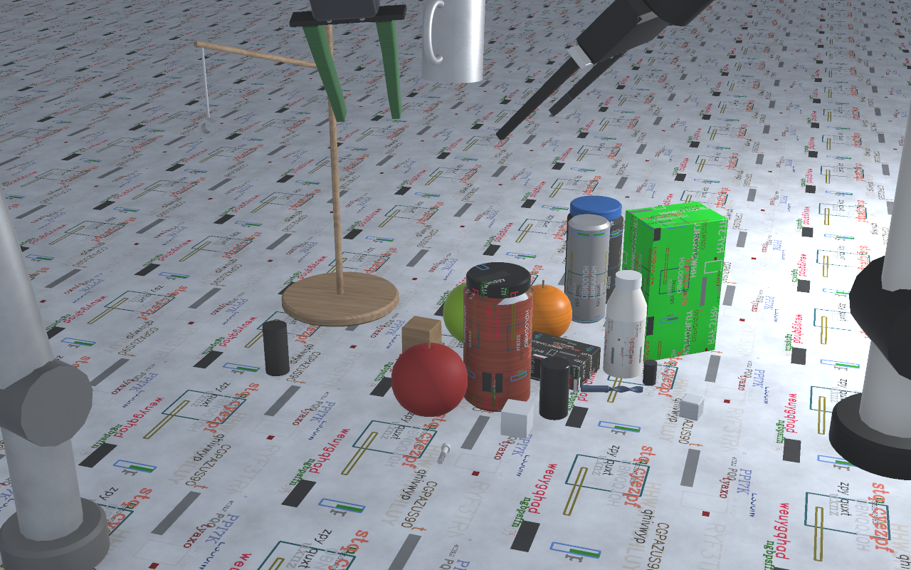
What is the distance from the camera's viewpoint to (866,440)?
3.584ft

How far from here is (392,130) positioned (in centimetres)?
229.6

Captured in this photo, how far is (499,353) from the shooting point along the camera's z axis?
117.8 cm

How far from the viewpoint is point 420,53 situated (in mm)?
3037

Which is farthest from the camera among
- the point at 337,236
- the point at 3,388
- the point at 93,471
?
the point at 337,236

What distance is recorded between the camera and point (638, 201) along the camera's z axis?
6.135 ft

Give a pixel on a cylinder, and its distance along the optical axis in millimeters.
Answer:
(554, 387), 1180 millimeters

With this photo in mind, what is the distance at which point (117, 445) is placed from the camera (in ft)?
3.767

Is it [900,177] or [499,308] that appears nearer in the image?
[900,177]

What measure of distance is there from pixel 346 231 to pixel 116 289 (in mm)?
376

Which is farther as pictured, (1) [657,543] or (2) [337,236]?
(2) [337,236]

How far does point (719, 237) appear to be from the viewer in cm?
129.0

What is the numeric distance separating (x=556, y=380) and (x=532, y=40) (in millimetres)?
2183

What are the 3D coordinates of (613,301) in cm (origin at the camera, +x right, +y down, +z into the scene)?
(18.1, 1.9, 126.1)

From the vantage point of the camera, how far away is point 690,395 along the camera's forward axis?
120.6 cm

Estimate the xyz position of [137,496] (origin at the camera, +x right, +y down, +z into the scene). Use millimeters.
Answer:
(-307, 204, 1063)

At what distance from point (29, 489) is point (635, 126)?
5.459 feet

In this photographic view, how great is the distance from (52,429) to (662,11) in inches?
23.39
